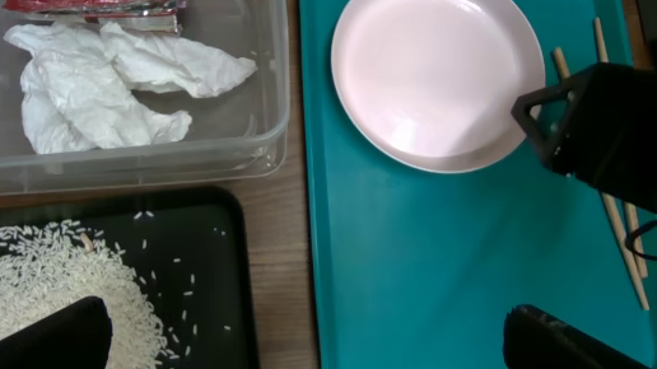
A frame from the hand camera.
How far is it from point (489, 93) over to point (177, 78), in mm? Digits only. 265
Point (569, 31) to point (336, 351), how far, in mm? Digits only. 364
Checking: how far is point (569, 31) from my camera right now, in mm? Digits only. 400
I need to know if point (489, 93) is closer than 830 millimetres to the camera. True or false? True.
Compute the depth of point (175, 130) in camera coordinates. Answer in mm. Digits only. 310
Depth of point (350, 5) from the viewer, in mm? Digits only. 349
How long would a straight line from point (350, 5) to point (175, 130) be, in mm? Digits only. 180
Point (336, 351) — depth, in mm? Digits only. 323
